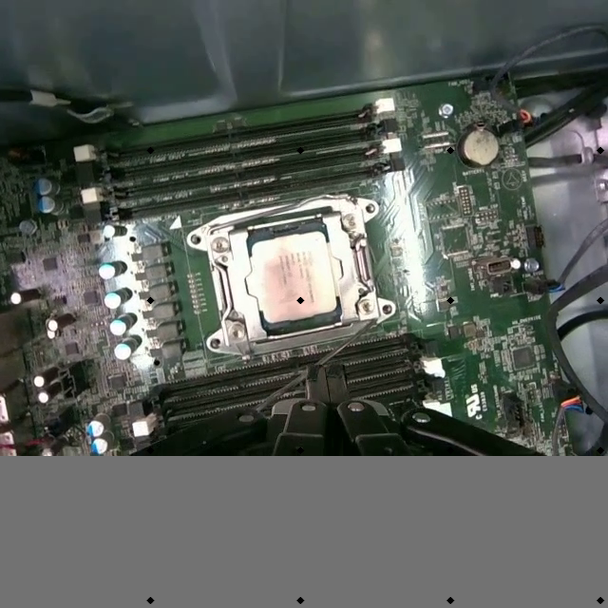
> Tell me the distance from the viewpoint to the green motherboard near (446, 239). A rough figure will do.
21 centimeters
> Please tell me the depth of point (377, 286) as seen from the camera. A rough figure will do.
21 centimeters
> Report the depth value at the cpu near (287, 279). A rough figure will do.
20 centimeters
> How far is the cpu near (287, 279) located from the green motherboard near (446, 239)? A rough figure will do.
9 centimeters
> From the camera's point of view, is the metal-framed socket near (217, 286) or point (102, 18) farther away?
the metal-framed socket near (217, 286)
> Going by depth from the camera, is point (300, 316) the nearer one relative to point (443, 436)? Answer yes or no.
no
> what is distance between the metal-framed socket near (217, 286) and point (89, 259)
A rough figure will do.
7 centimeters
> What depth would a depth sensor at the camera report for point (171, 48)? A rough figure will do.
13 centimeters
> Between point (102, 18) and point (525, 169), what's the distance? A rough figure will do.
22 centimeters
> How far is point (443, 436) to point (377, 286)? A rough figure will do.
12 centimeters
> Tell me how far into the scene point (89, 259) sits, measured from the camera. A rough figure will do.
19 centimeters
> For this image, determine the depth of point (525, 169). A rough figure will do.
22 centimeters
